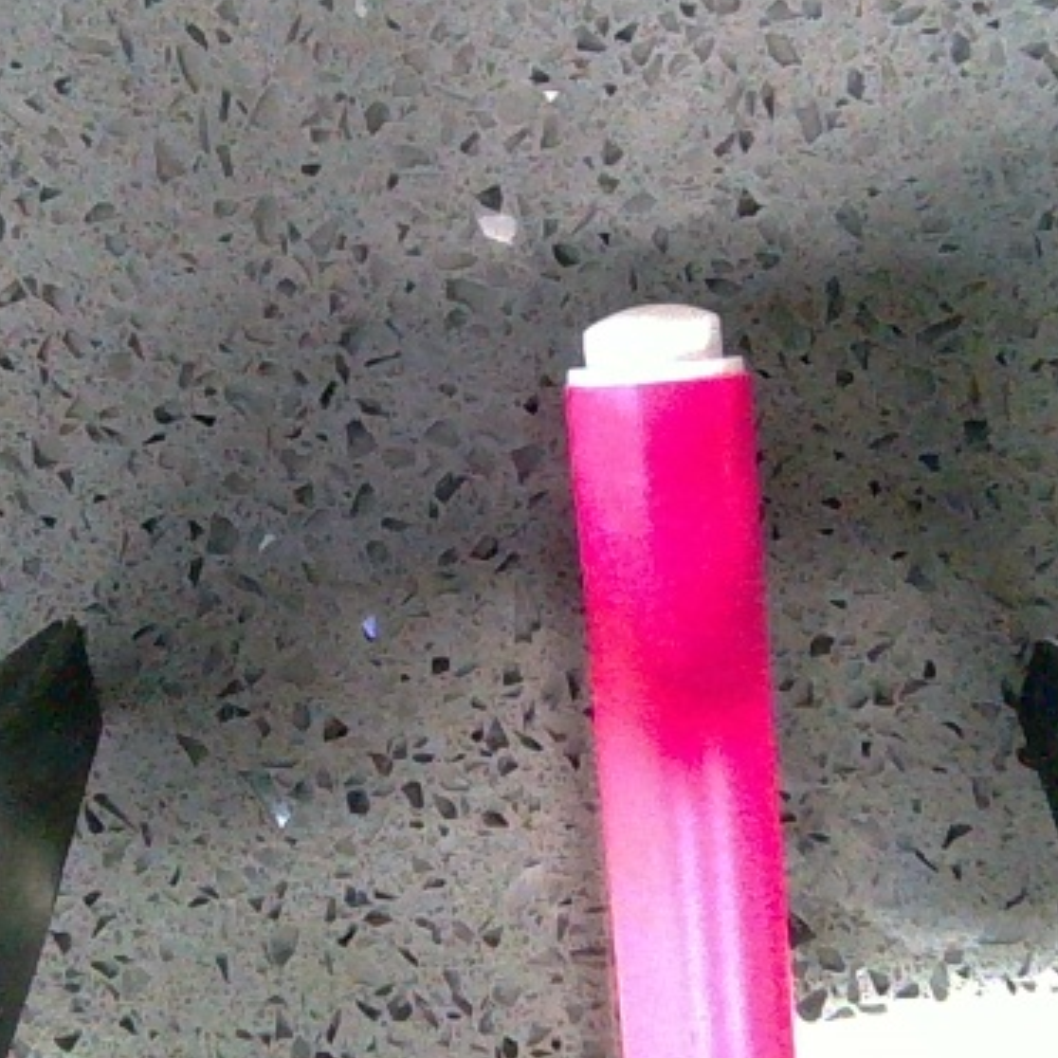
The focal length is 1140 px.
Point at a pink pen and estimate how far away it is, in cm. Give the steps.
Location: (655, 405)
Edges: (595, 698), (768, 686)
Span in pixels = √((768 - 595)² + (698 - 686)²) = 173 px
Physical span ≈ 1.4 cm
Depth = focal length · physical span / span in pixels = 1140 · 1.4 / 173 = 9.2 cm
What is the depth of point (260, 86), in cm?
10.0
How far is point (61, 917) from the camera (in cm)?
10.3
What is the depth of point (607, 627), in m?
0.092
